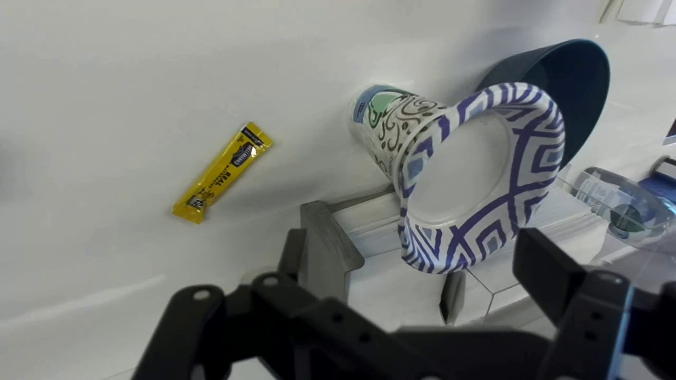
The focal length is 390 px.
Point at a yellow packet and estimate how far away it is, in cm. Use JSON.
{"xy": [250, 143], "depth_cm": 34.8}
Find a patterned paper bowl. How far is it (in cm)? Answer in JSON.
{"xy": [456, 226], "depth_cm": 32.9}
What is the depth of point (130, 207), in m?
0.33
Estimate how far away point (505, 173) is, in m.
0.32
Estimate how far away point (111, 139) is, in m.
0.30
